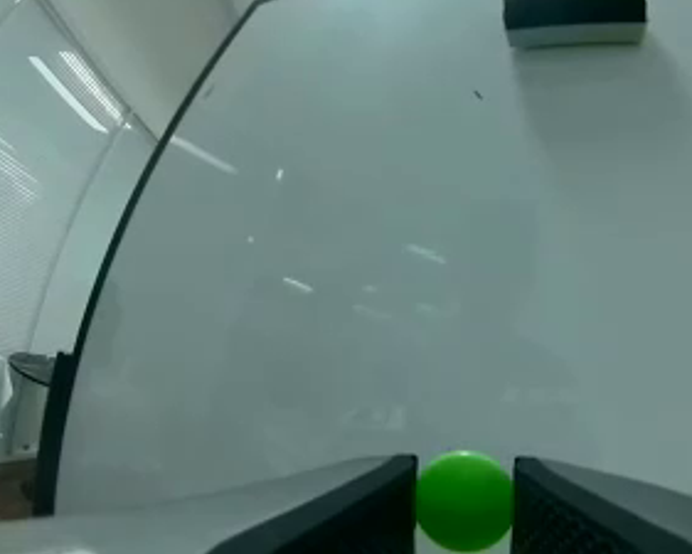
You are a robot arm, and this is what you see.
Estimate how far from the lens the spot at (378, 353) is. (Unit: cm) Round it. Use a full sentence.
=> The range from the camera to the spot at (378, 353) is 23 centimeters.
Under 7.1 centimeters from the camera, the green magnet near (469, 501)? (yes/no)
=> no
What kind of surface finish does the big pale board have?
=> Smooth and glossy, with faint reflections
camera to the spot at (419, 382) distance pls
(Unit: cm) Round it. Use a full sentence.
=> Looking through the camera, the spot at (419, 382) is about 21 centimeters away.
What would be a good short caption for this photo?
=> Gripper holding a green ball-like object near a whiteboard
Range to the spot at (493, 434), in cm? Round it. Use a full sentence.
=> The range from the camera to the spot at (493, 434) is 18 centimeters.
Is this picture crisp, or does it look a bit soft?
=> It looks a bit soft, with little fine detail visible.
